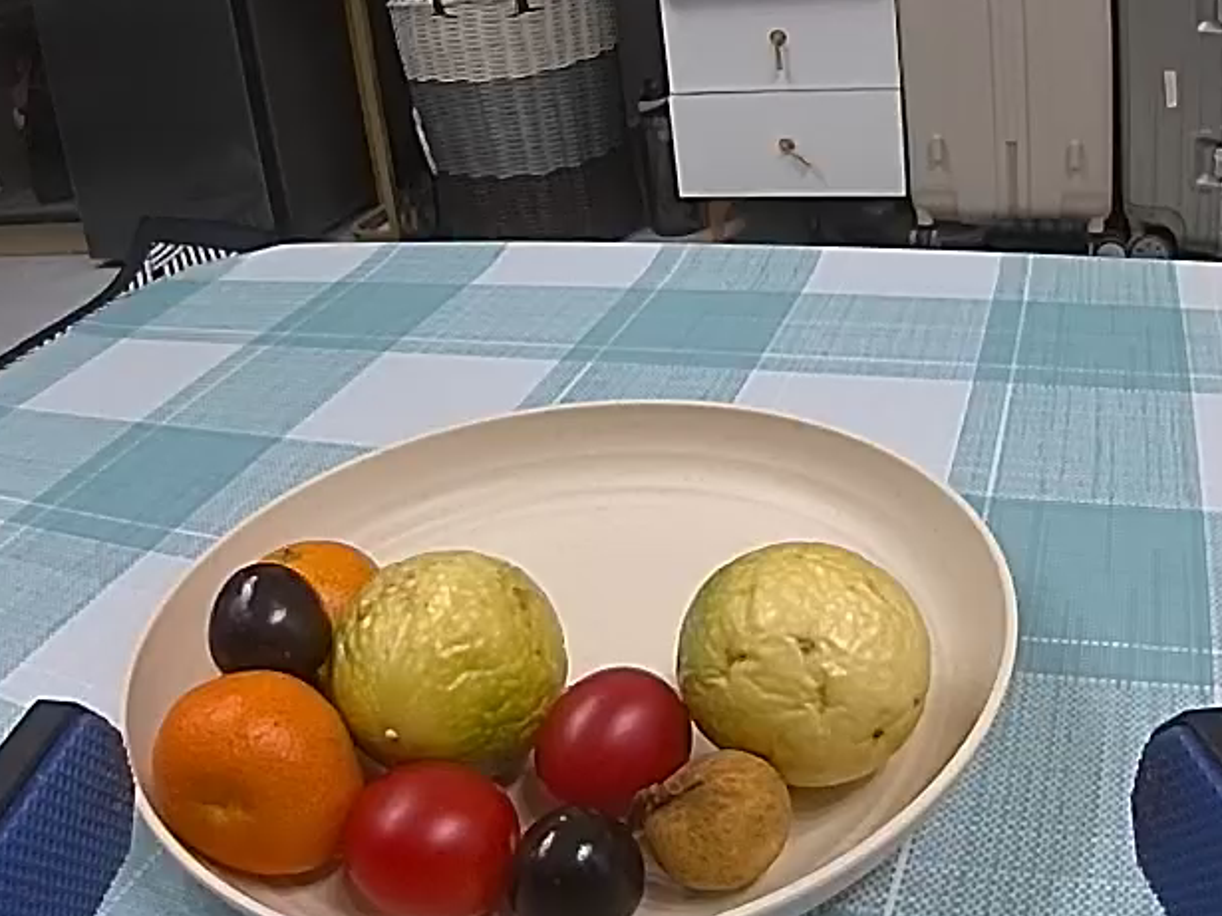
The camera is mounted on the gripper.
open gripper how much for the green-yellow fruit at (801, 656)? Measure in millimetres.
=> 50 mm.
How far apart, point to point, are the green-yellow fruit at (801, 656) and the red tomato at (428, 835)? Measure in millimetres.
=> 77 mm.
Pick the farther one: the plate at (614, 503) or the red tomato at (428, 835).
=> The plate.
